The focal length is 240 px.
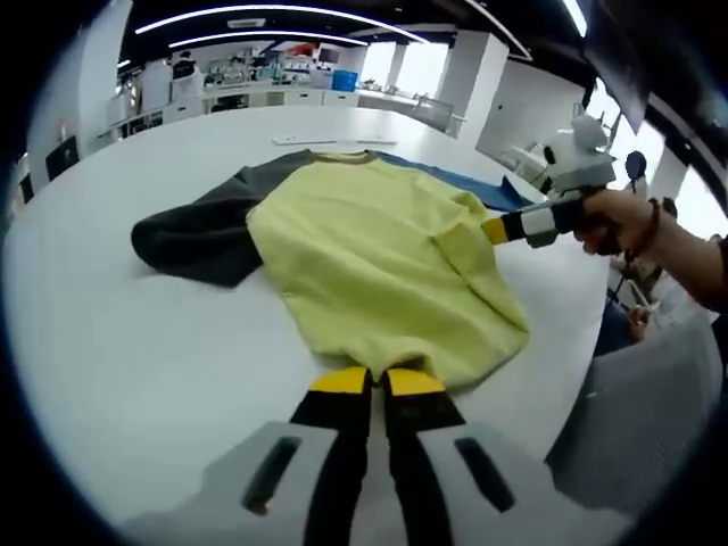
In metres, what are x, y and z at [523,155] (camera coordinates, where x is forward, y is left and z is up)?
(1.808, -1.452, 1.106)

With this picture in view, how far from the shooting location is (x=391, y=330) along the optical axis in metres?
0.15

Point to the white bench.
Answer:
(138, 340)

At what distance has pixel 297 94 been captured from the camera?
175.7cm

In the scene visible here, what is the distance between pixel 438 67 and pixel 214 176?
5.52 m

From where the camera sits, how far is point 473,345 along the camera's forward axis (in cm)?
15.6

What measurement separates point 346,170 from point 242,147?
9.10 inches

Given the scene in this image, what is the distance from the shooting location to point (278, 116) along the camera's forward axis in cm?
61.3

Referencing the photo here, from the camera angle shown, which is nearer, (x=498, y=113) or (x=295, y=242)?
(x=295, y=242)

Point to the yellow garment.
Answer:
[381,256]

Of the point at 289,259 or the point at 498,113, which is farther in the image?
the point at 498,113

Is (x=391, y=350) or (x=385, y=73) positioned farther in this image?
(x=385, y=73)

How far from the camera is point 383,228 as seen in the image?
24.6 cm

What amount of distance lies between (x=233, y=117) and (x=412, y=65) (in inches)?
217.80

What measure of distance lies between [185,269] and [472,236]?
26.1cm

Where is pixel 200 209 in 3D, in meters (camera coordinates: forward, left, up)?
(0.186, 0.170, 0.058)

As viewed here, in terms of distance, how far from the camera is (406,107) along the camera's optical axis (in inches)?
103.37

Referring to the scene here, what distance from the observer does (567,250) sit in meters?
0.35

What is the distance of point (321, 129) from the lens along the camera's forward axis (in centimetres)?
53.2
